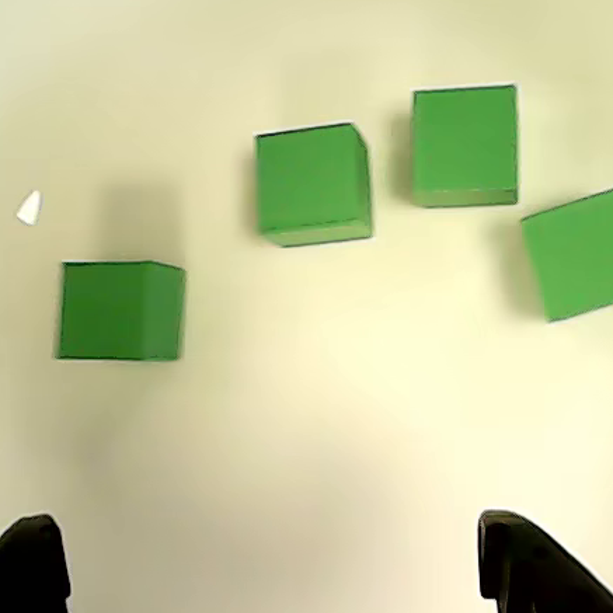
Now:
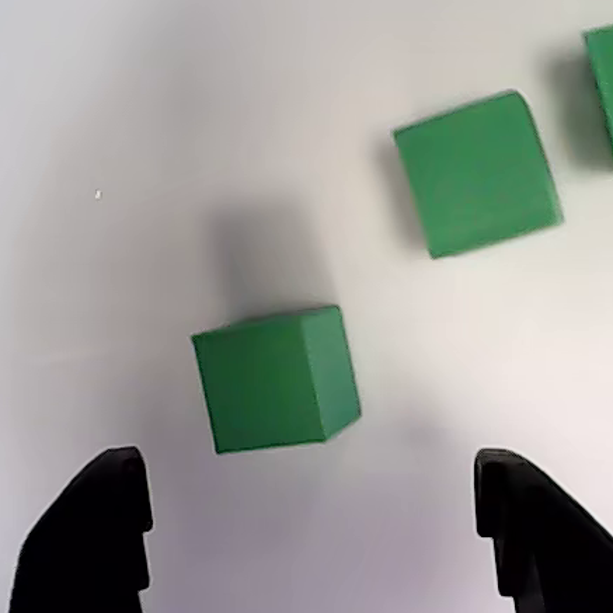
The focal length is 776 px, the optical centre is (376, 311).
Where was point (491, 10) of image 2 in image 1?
[357, 64]
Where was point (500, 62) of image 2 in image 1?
[353, 105]
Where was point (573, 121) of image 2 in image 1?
[398, 160]
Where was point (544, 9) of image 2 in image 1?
[399, 70]
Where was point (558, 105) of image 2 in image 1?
[390, 147]
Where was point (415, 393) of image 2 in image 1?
[230, 350]
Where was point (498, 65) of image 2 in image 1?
[351, 107]
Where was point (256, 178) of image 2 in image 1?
[147, 160]
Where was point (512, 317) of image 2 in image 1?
[317, 304]
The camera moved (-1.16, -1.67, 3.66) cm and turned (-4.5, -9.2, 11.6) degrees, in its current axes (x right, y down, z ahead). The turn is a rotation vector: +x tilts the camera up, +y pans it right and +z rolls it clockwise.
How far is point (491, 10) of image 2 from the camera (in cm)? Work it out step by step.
In image 1: (357, 64)
Lens distortion: too large to triangulate
Depth ≈ 13.4 cm
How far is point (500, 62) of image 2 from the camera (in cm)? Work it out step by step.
In image 1: (353, 105)
Lens distortion: too large to triangulate
Depth ≈ 13.5 cm
